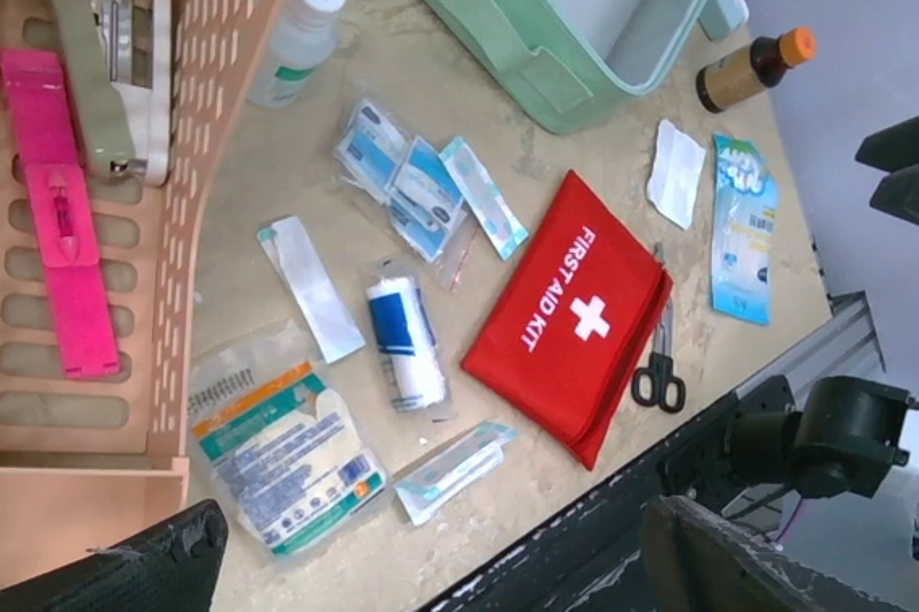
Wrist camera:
Say which is nearer to the lens: the small bottle at 741,73 or the bandage roll. -> The bandage roll.
What does the bandage roll measure across? A rough figure will do. -> 3 centimetres.
how long the bandage roll in real life
A rough figure will do. -> 8 centimetres.
i need the depth for the red pouch
A rough figure will do. -> 51 centimetres.
